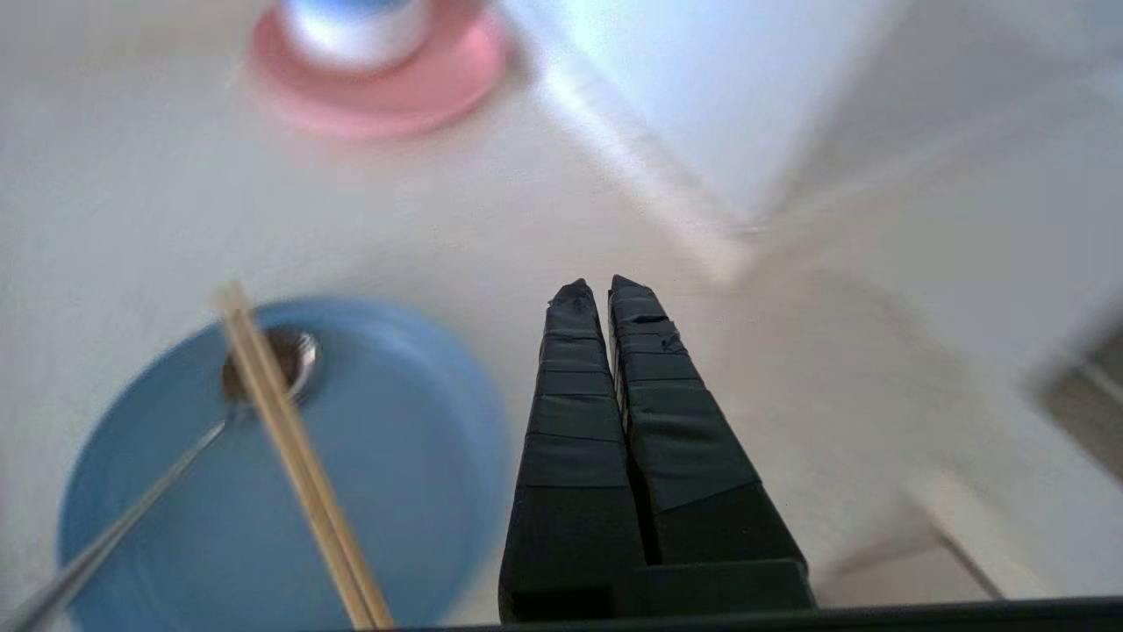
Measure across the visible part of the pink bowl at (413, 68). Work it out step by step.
True size ≈ 20.3 cm
Opposite edges: (255, 75), (505, 65)
Size in the image = √((505 - 255)² + (75 - 65)²) = 250 px
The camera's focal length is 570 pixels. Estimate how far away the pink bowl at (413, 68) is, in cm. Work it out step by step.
Depth = focal length · true size / size in the image = 570 · 20.3 / 250 = 46.3 cm
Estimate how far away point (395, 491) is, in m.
0.304
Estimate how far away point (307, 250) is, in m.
0.383
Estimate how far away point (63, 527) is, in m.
0.264
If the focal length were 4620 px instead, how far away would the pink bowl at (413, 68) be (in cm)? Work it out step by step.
Depth = focal length · true size / size in the image = 4620 · 20.3 / 250 = 375.1 cm
